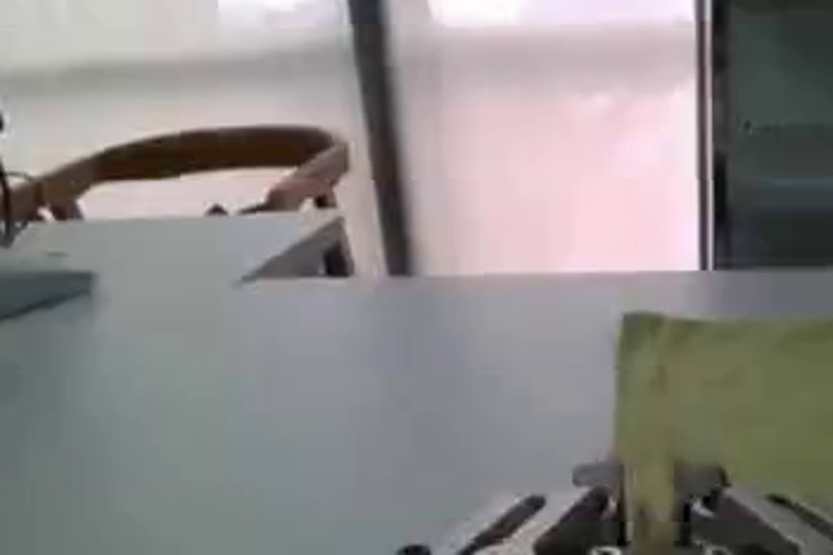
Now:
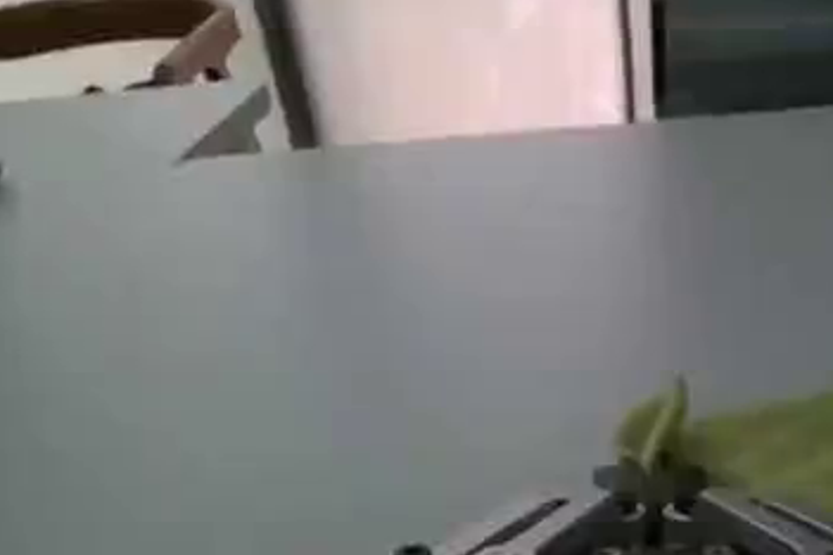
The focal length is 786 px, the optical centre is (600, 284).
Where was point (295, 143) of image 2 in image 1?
[389, 269]
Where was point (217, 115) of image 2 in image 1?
[286, 242]
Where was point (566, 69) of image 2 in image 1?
[647, 215]
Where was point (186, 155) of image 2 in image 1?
[251, 275]
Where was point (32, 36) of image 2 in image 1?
[175, 162]
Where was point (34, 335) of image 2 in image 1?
[62, 429]
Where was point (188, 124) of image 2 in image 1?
[260, 249]
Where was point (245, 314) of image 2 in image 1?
[245, 426]
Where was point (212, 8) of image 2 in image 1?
[329, 143]
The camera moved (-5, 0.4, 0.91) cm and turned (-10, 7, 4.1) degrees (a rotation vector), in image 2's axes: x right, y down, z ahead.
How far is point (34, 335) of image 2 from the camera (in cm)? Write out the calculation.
Match in image 1: (62, 429)
Lens distortion: small
Without the rotation = (62, 429) rotated by (10, -7, -4.1) degrees = (-70, 342)
Shift in x = -70 - 34 = -104 px
Pixels from centre = -70 - 600 = -670 px
Depth = (focal length * move right - pixels from centre * move ahead) / shift = (786 * (-5) - (-670) * 0.91) / (-104) = (-3930 - (-609.7)) / (-104) = -3320.3 / (-104) = 31.9 cm
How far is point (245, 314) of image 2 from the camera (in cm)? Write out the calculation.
Match in image 1: (245, 426)
Lens distortion: small
Without the rotation = (245, 426) rotated by (10, -7, -4.1) degrees = (137, 321)
Shift in x = 137 - 245 = -108 px
Pixels from centre = 137 - 600 = -463 px
Depth = (focal length * move right - pixels from centre * move ahead) / shift = (786 * (-5) - (-463) * 0.91) / (-108) = (-3930 - (-421.33)) / (-108) = -3508.67 / (-108) = 32.5 cm
